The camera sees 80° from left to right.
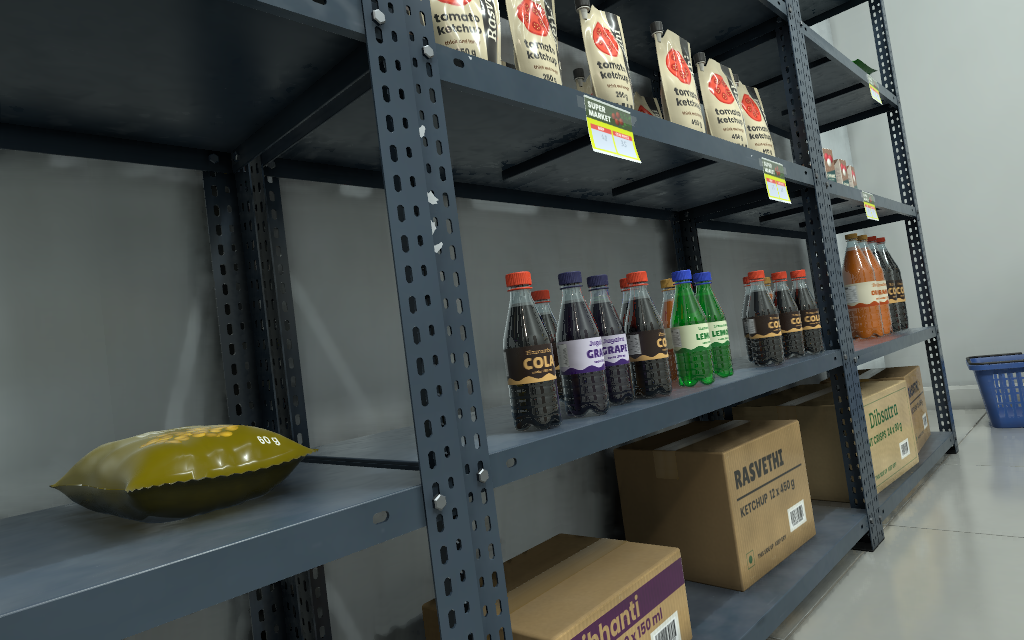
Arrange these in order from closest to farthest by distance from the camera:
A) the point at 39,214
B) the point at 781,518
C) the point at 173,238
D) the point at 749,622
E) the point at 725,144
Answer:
the point at 39,214 < the point at 173,238 < the point at 749,622 < the point at 725,144 < the point at 781,518

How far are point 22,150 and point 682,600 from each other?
92.7cm

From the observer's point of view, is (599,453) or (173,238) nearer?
(173,238)

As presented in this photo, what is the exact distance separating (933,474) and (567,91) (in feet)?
5.430

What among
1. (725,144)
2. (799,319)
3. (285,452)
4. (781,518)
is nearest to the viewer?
(285,452)

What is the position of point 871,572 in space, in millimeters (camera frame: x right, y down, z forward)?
(671, 471, 1146)

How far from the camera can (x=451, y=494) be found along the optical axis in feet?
1.568

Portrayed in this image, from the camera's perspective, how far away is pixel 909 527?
1.344 meters

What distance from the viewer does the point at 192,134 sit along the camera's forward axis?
0.685 meters

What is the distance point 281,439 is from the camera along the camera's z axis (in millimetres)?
502

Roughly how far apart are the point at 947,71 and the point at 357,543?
312.5cm

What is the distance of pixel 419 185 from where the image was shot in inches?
19.49

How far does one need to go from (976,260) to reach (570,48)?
7.128 ft

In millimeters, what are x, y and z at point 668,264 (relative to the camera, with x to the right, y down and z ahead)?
(393, -139, 1541)

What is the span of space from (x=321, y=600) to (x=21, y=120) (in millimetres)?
619

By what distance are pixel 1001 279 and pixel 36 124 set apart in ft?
10.134

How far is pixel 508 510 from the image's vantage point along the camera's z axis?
105.4cm

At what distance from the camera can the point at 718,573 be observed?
3.244 feet

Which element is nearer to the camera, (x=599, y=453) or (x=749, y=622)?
(x=749, y=622)

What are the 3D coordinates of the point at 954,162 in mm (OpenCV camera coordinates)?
(1853, -660, 2571)

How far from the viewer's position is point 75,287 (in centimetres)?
65.6

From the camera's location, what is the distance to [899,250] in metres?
2.728

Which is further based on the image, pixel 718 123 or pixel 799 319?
pixel 799 319
